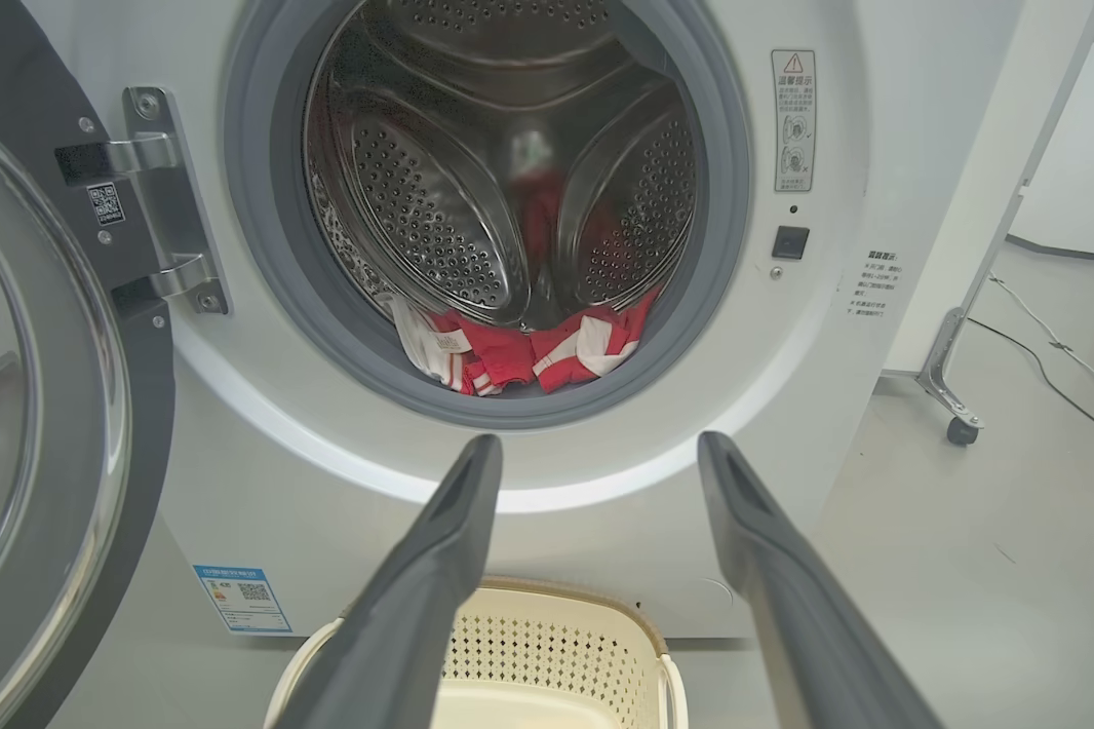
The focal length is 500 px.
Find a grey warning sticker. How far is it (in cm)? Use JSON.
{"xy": [793, 121], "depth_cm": 28.8}
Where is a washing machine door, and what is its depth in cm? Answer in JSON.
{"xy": [150, 411], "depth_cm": 27.8}
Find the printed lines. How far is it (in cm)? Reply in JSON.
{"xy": [868, 284], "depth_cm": 32.5}
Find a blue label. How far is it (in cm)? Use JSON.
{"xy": [240, 600], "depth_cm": 44.8}
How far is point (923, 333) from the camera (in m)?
1.04
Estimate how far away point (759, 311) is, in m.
0.35
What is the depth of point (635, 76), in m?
0.51
